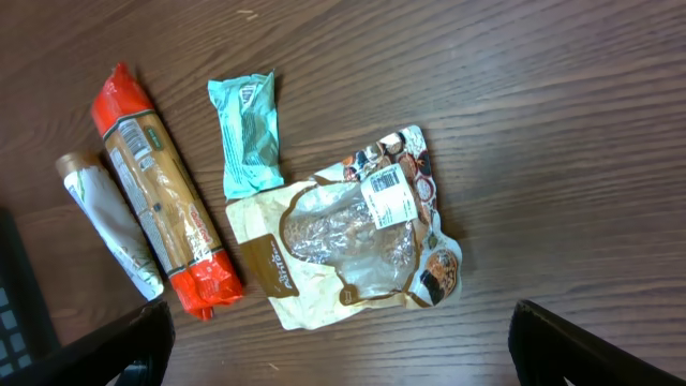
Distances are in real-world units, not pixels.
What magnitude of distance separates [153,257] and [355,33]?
1.216 feet

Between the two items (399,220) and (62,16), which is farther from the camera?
(62,16)

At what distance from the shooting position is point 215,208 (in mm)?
409

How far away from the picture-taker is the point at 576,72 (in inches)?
10.27

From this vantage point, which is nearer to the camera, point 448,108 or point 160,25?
point 448,108

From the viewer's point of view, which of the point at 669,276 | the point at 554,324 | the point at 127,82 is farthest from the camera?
the point at 127,82

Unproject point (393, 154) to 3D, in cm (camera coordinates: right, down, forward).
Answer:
(4.6, -3.1, 29.8)

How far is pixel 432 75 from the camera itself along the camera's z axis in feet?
0.982

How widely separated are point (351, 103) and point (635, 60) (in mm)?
218

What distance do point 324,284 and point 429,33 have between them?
0.810ft

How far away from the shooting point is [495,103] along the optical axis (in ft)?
0.932

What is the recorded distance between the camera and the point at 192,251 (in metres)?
0.387

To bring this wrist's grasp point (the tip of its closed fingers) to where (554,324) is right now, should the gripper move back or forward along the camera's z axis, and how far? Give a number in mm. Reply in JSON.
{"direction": "back", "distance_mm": 18}

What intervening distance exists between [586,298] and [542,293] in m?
0.032

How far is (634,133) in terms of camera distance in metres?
0.253

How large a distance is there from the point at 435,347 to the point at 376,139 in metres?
0.208

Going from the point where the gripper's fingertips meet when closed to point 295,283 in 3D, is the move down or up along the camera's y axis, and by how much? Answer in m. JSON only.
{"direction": "down", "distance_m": 0.057}

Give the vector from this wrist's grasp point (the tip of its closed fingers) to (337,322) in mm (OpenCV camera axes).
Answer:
(-2, 104, 275)

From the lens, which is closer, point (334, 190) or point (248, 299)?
point (334, 190)

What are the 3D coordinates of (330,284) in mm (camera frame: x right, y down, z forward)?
(-9, 90, 337)

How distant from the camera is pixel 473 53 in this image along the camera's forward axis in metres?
0.285

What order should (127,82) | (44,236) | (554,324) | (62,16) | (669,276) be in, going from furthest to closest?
1. (44,236)
2. (62,16)
3. (127,82)
4. (669,276)
5. (554,324)

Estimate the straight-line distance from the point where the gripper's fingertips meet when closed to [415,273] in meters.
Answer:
0.213

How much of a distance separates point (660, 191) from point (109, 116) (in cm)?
52.5

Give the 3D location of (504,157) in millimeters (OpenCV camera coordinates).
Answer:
(137, -29, 288)

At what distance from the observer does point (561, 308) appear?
288 millimetres

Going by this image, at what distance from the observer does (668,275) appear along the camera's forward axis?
258mm
